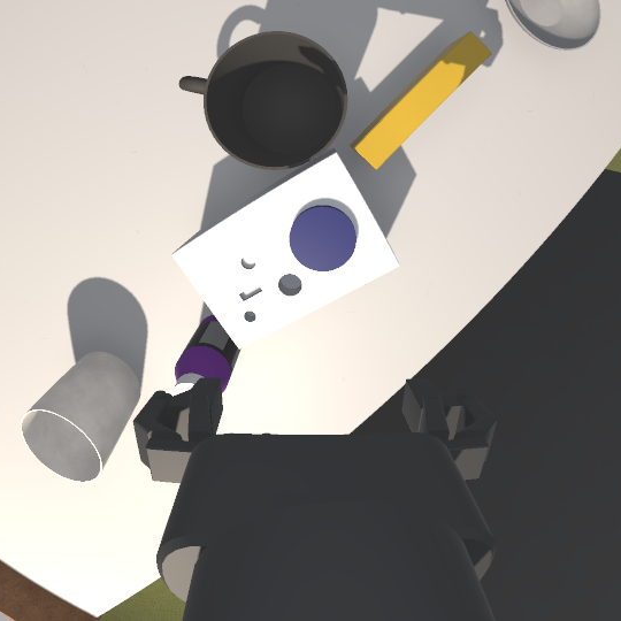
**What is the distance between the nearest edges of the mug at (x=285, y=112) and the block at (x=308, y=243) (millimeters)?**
5 mm

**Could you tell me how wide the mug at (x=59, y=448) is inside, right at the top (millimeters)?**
89 mm

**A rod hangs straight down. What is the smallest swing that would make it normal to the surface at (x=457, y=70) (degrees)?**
0 degrees

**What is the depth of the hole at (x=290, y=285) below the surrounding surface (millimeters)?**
14 mm

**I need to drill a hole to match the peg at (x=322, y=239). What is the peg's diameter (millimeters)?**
44 mm

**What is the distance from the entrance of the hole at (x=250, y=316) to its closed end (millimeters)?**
10 mm

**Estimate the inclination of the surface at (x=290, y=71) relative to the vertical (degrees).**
90 degrees

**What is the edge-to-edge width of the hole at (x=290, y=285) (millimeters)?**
17 mm

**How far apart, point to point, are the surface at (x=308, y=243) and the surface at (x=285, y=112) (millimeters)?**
119 mm

